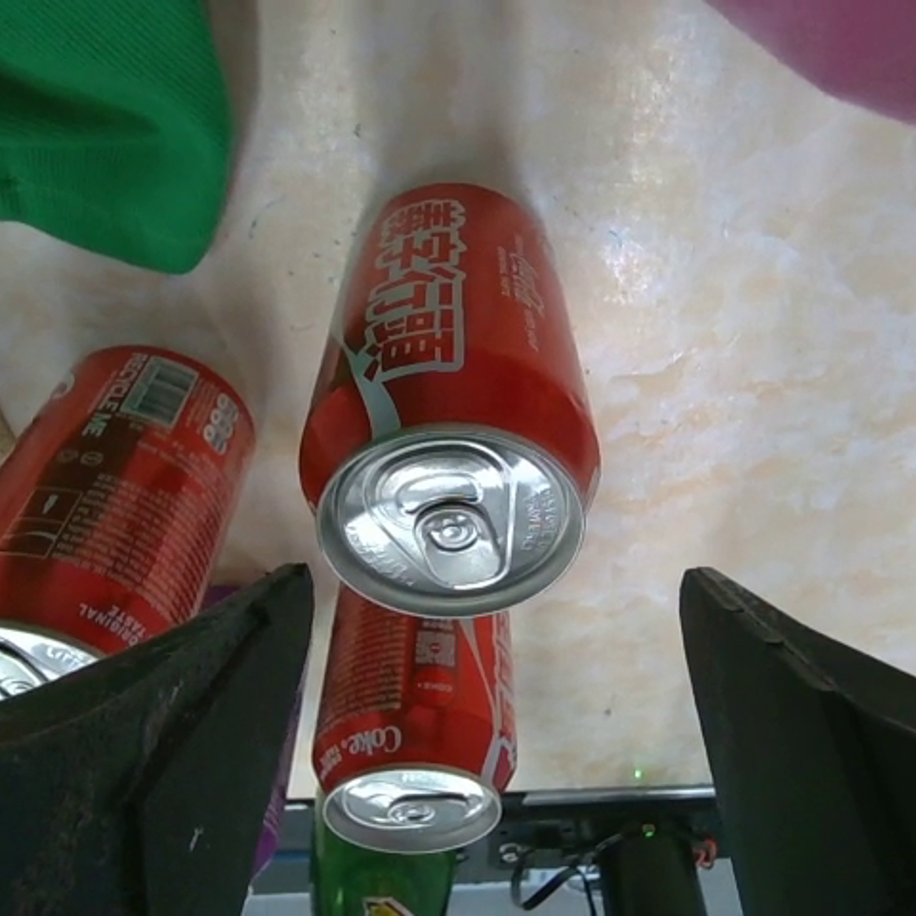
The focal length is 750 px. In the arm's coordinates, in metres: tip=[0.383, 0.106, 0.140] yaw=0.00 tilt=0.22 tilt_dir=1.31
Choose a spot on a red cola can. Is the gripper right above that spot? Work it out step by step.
Red cola can: at (449, 453)
Going straight down, the gripper lands at: (495, 544)
Gap right in the picture ≈ -0.008 m
Gap up in the picture ≈ 0.024 m
Picture right, in the arm's axes = (cos(yaw), sin(yaw)) = (cos(0.00), sin(0.00)) = (1.000, 0.000)
Picture up, in the arm's axes = (-sin(yaw), cos(yaw)) = (0.000, 1.000)
Move = gap right * picture right + gap up * picture up = -0.008 * (1.000, 0.000) + 0.024 * (0.000, 1.000) = (-0.008, 0.024) m
Goal = tip + move = (0.383, 0.106) + (-0.008, 0.024) = (0.375, 0.130) m
Distance to move = sqrt((-0.008)^2 + 0.024^2) = 0.025 m
Lined up (within 0.02 m)? 0.025 >= 0.02, so no
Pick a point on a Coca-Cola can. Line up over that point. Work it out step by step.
Coca-Cola can: at (81, 554)
Going straight down, the gripper lands at: (495, 544)
Gap right in the picture ≈ -0.098 m
Gap up in the picture ≈ -0.020 m
Picture right, in the arm's axes = (cos(yaw), sin(yaw)) = (cos(0.00), sin(0.00)) = (1.000, 0.000)
Picture up, in the arm's axes = (-sin(yaw), cos(yaw)) = (0.000, 1.000)
Move = gap right * picture right + gap up * picture up = -0.098 * (1.000, 0.000) + (-0.020) * (0.000, 1.000) = (-0.098, -0.020) m
Goal = tip + move = (0.383, 0.106) + (-0.098, -0.020) = (0.285, 0.086) m
Distance to move = sqrt((-0.098)^2 + (-0.020)^2) = 0.100 m
Lined up already (within 0.02 m)? 0.100 >= 0.02, so no
